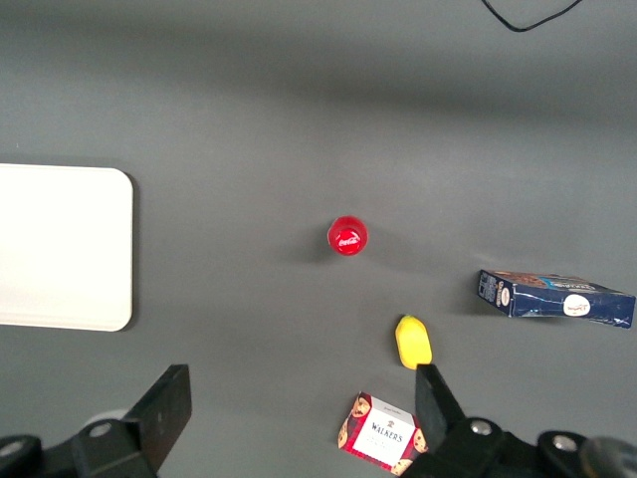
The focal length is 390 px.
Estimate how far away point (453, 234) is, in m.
0.597
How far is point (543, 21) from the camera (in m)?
0.569
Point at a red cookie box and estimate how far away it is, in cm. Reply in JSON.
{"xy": [379, 433], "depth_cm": 58.1}
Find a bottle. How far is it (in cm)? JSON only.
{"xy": [348, 231], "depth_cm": 47.5}
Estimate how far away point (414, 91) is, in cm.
58.3
